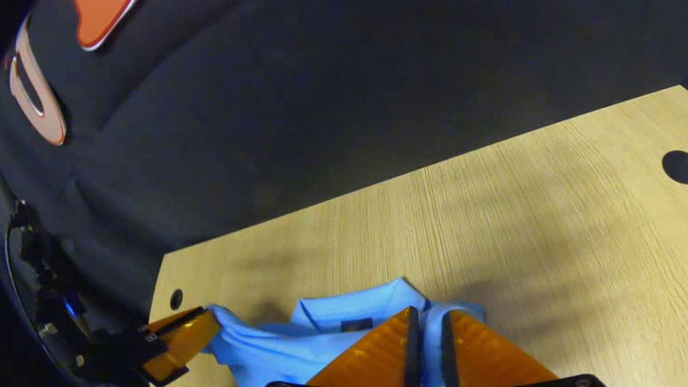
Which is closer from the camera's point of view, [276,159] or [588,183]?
[588,183]

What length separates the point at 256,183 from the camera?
14.25 inches

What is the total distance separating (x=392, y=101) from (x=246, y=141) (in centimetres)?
15.4

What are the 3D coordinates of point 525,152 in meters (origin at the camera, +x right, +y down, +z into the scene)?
(0.201, -0.052, 0.289)

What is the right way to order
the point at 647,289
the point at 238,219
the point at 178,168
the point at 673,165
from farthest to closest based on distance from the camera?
the point at 238,219 > the point at 178,168 > the point at 673,165 > the point at 647,289

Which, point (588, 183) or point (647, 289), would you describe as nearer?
point (647, 289)

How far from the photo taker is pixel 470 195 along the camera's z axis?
0.296m

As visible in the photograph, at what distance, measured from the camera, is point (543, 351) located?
0.161 m

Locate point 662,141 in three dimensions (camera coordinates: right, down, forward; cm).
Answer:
(34.0, -6.3, 18.3)

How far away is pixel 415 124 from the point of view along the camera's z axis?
0.273 meters

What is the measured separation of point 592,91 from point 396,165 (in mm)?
238

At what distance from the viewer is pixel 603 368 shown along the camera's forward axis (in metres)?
0.120

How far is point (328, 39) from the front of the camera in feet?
0.641

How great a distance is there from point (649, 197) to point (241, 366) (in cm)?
45.4

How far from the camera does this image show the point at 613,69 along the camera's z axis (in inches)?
7.07

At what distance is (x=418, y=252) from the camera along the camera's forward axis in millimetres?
289

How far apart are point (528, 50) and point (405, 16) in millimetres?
108

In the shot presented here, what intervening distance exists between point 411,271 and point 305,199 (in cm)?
18.0

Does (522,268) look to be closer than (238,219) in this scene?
Yes

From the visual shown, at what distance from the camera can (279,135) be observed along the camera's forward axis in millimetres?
289

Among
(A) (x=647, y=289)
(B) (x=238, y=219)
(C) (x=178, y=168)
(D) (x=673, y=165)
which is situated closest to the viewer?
(A) (x=647, y=289)

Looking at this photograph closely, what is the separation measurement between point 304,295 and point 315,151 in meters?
0.182

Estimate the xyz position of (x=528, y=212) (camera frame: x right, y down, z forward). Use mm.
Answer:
(173, 23, 245)
